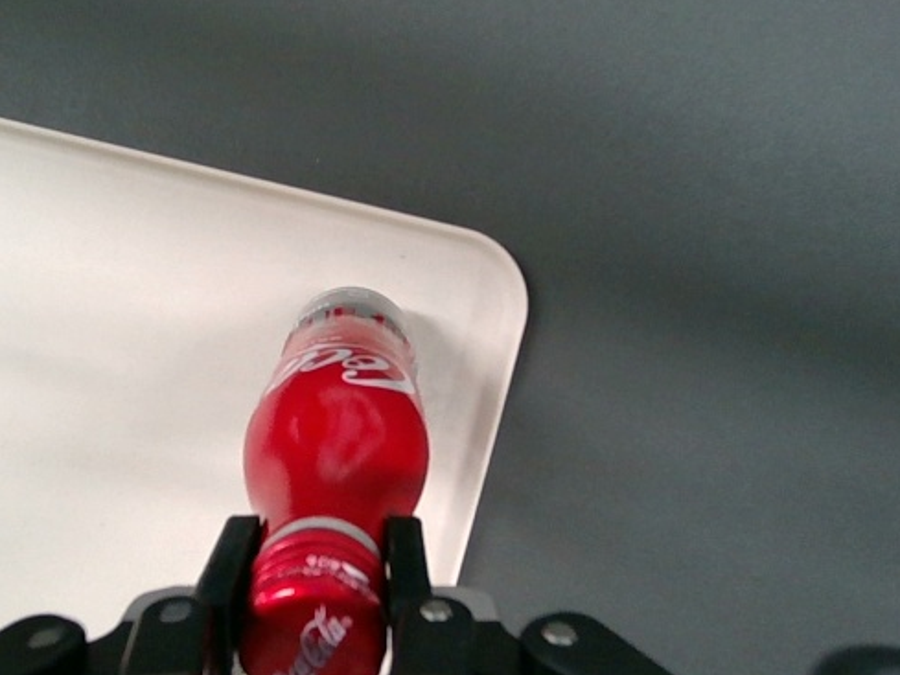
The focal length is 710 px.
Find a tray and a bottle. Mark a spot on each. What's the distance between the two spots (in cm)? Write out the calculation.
Tray: at (24, 326), depth ≈ 35.3 cm
Bottle: at (335, 449), depth ≈ 17.3 cm
Difference in the image plane ≈ 16.3 cm
Depth difference = 35.3 - 17.3 = 18.0 cm
Total distance = √(difference in the image plane² + depth difference²) = √(16.3² + 18.0²) = 24.3 cm
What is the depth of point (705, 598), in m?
0.331
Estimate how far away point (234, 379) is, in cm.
34.6
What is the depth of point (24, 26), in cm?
34.8
